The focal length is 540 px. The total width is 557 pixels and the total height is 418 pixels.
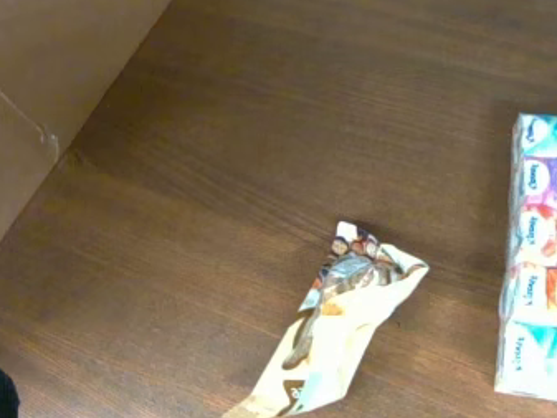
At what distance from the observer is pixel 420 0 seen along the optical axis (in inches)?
27.05

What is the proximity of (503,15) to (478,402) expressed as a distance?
0.468 m

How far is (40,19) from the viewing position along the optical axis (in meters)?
0.617

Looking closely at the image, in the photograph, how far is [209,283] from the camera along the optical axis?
1.879ft

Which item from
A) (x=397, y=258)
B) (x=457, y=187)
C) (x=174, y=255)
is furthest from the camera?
(x=174, y=255)

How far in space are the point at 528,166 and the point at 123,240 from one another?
43.6 cm

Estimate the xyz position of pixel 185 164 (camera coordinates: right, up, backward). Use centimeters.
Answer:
(-10.7, 5.3, -65.2)

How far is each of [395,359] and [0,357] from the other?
40.9 cm

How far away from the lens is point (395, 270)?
1.534ft

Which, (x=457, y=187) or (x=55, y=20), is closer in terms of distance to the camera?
(x=457, y=187)

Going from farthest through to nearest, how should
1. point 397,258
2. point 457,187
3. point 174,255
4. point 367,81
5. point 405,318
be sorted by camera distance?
point 367,81 > point 174,255 > point 457,187 > point 405,318 > point 397,258

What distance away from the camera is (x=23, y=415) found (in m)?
0.555

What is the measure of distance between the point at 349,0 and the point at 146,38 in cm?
28.6

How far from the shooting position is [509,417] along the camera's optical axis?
443 mm

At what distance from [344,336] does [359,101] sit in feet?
0.960

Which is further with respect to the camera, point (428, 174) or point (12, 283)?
point (12, 283)

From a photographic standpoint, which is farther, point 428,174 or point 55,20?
point 55,20

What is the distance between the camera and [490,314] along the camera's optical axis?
486mm

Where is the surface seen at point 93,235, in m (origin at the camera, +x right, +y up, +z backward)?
(-0.208, -0.030, -0.636)

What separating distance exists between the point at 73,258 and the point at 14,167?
127mm

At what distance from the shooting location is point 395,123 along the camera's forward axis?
60.9 cm

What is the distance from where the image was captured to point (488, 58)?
62.0 cm

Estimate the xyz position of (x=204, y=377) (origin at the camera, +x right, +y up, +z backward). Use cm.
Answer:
(-7.0, -16.2, -52.7)
